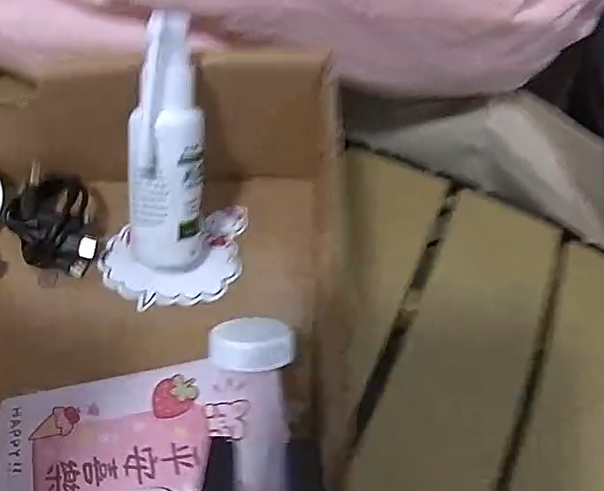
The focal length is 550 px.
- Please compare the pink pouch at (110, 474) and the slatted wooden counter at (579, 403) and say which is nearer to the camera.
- I'd say the pink pouch.
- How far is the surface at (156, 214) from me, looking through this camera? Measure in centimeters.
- Roughly 19.5 cm from the viewpoint.
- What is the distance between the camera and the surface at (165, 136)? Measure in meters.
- It's 0.184 m away.
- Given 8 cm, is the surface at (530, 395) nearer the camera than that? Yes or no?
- No
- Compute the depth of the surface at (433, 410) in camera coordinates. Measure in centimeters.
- 18.7 cm from the camera.
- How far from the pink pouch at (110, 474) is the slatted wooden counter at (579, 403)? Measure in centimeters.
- Best guess: 17.5 cm.
